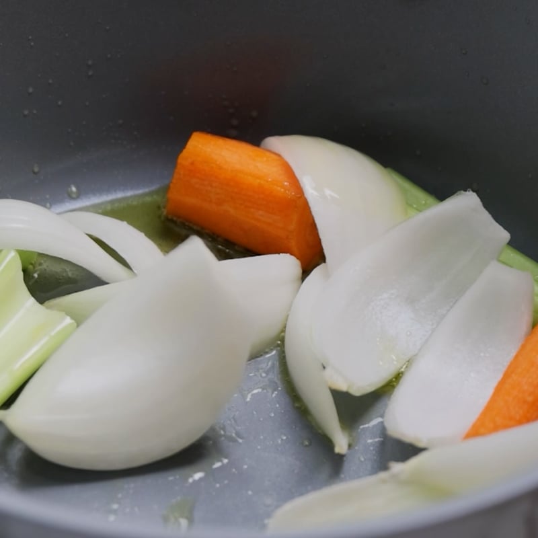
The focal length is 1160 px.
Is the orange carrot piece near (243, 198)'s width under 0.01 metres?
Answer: No
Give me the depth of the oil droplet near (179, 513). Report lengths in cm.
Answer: 29.4
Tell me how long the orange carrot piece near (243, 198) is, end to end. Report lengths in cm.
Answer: 5.0
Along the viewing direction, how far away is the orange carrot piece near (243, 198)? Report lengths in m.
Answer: 0.346
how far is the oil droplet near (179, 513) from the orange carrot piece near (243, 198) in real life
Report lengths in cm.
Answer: 10.0
